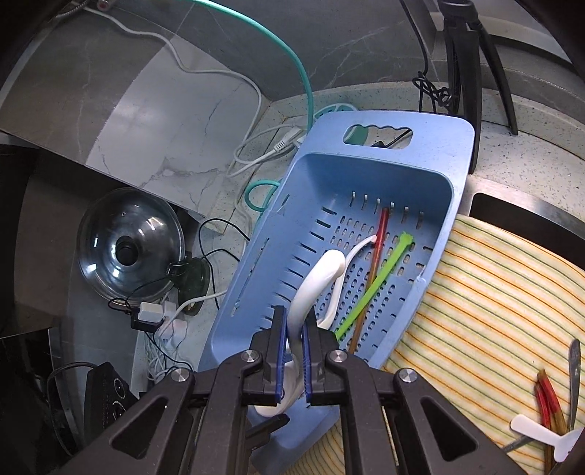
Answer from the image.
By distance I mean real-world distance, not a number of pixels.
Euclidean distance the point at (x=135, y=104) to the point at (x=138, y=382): 86.3 centimetres
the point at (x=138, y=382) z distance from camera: 58.9 centimetres
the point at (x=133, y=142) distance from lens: 28.0 centimetres
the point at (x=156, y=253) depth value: 49.1 centimetres
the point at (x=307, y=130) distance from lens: 26.9 centimetres
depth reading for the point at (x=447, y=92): 14.3 centimetres
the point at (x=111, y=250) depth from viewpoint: 43.4 centimetres
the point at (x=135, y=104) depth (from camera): 25.2 centimetres
